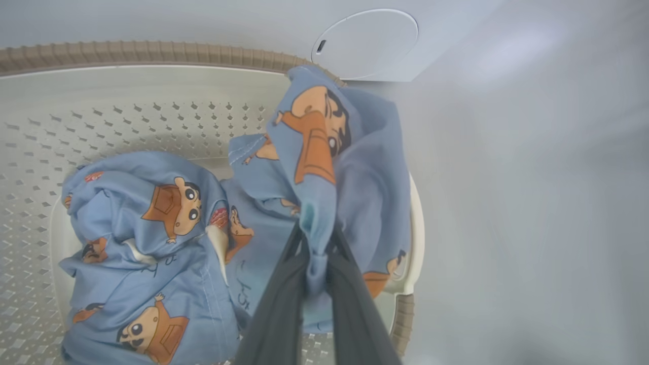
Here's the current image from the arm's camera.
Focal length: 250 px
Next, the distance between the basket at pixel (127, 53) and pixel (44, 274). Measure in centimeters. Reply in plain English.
distance from the basket at pixel (127, 53) to pixel (44, 274) is roughly 18.7 cm
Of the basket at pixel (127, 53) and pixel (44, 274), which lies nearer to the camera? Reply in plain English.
Checking the basket at pixel (127, 53) against pixel (44, 274), the one with less depth is the basket at pixel (127, 53).
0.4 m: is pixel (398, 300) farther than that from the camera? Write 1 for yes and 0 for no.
0
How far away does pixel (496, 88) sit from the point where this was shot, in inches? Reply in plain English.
The distance between the lens and pixel (496, 88) is 17.1 in.
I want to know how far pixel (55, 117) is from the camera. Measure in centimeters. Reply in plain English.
From the lens, pixel (55, 117) is about 15.2 cm away.
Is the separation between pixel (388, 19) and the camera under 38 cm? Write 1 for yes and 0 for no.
1
